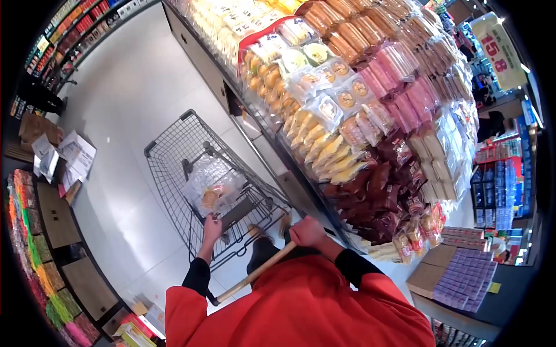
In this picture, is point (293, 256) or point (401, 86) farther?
point (293, 256)

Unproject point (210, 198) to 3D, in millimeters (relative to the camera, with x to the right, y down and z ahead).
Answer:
(-380, 148, 959)

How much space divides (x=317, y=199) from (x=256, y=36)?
800mm

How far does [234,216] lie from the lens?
0.80m

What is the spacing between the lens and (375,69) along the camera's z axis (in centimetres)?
42.7

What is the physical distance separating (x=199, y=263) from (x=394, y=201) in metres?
0.66

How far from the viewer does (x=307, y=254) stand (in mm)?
590

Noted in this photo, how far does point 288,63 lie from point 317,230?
1.813 ft

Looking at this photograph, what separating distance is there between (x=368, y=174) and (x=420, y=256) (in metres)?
0.47

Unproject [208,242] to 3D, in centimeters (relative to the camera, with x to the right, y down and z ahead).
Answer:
(-23.7, 24.1, 55.5)

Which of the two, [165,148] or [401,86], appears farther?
[165,148]

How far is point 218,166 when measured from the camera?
106.5 centimetres

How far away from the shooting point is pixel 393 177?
0.52 meters

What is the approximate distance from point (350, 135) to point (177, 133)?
909 millimetres

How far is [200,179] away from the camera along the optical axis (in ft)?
3.43

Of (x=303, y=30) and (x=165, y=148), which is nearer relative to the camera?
(x=303, y=30)

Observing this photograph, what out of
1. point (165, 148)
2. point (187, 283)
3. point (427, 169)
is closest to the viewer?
point (187, 283)

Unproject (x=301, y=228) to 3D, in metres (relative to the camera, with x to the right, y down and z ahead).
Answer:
(0.082, 0.187, 0.577)

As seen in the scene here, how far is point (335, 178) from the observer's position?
1.906 feet

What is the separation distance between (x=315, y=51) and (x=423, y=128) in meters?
0.44

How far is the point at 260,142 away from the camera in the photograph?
1.56m

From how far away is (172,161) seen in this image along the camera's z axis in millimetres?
1002

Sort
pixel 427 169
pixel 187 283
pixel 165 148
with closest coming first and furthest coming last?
pixel 187 283
pixel 427 169
pixel 165 148
